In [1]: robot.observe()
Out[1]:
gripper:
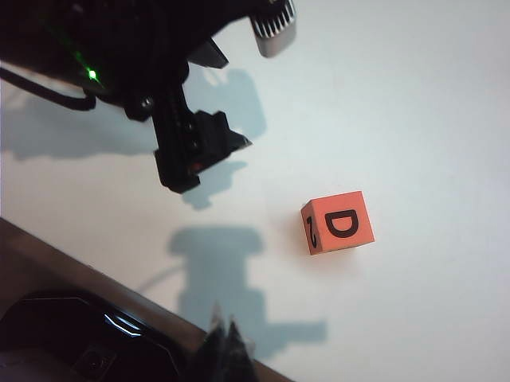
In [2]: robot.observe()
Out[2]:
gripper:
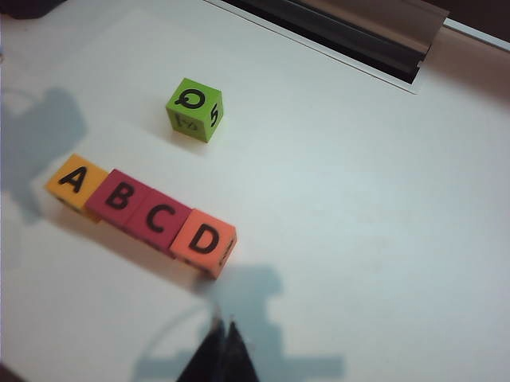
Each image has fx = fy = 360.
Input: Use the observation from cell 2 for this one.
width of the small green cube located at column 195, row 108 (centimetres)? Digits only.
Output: 7.2
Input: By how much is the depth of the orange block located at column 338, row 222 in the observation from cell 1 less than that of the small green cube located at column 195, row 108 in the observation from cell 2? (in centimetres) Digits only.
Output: 9.6
